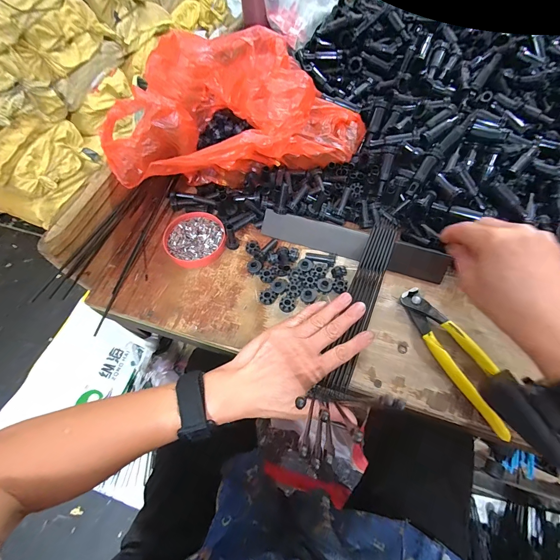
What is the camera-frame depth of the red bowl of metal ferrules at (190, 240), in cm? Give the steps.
Opposite edges: (162, 239), (226, 239)
Physical size parallel to the image plane ≈ 8.8 cm
Apparent size = 226 - 162 = 64 px
Focal length ≈ 300 px
Depth = focal length * physical size / apparent size = 300 * 8.8 / 64 = 41.2 cm
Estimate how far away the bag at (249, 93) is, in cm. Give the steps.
Opposite edges: (100, 131), (362, 119)
Physical size parallel to the image plane ≈ 35.4 cm
Apparent size = sqrt((362 - 100)^2 + (131 - 119)^2) = 262 px
Depth = focal length * physical size / apparent size = 300 * 35.4 / 262 = 40.5 cm
